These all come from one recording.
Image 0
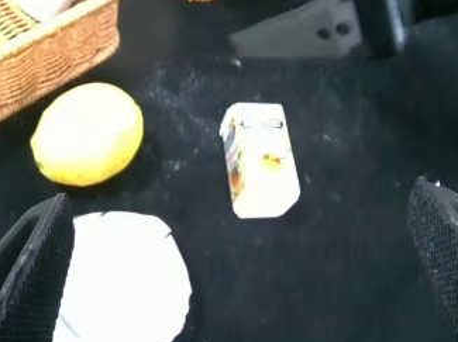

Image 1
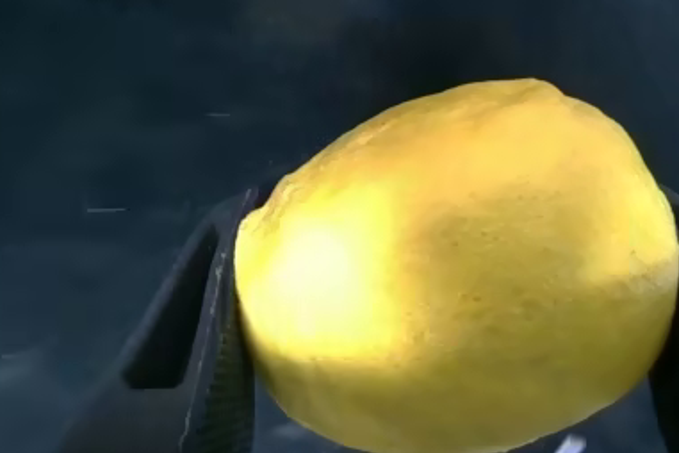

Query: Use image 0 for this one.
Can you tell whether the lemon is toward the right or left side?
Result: Left
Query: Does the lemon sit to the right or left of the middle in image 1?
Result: Right
